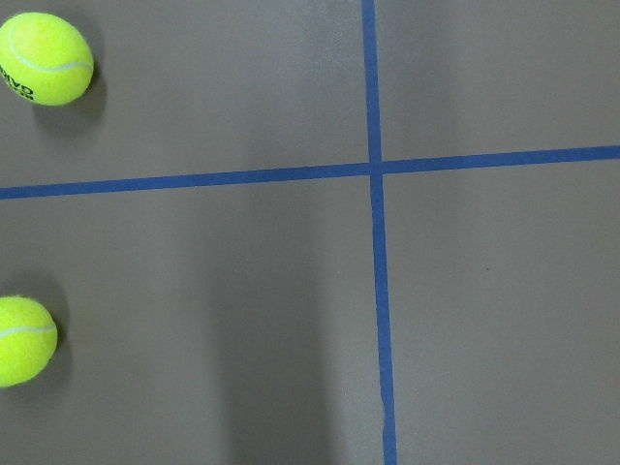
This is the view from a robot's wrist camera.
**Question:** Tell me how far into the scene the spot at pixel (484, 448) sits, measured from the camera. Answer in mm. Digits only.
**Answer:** 346

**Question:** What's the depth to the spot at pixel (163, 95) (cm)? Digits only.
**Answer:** 37.7

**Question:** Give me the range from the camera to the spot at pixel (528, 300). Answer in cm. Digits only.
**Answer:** 34.4

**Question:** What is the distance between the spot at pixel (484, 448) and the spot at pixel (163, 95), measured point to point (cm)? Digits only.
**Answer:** 38.5

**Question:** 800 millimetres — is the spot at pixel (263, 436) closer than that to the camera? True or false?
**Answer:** true

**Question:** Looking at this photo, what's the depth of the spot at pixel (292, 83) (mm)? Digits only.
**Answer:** 366

